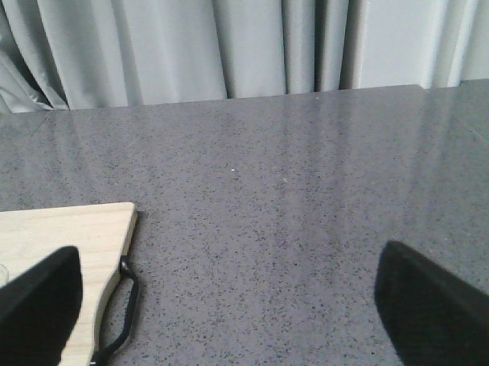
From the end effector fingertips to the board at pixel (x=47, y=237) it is 351 mm.
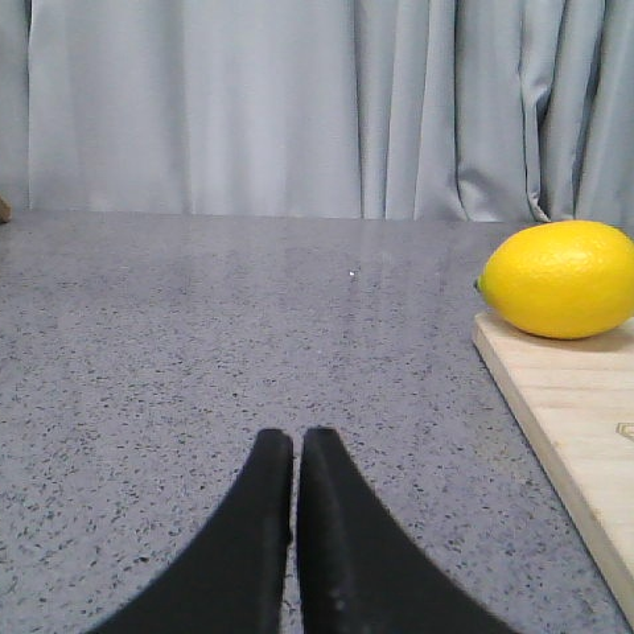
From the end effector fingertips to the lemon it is 272 mm.
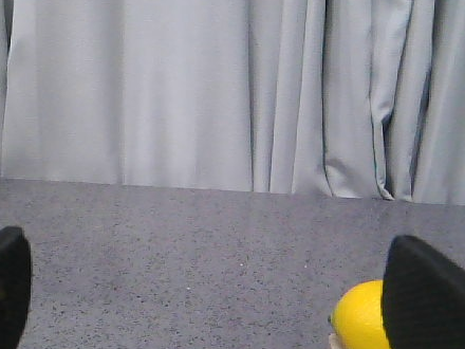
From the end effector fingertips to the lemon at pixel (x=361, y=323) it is 326 mm.
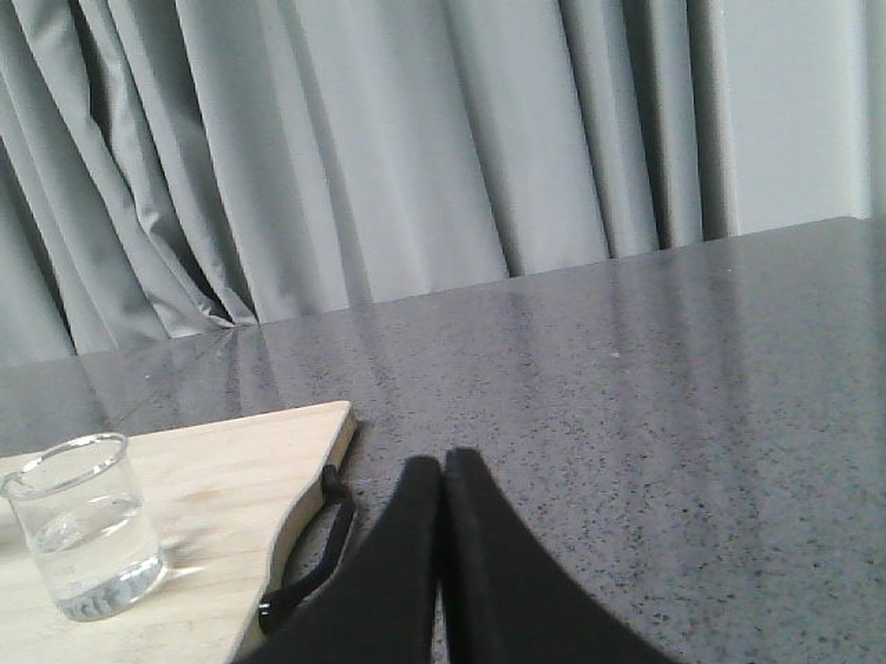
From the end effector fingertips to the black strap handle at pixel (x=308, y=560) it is 222 mm.
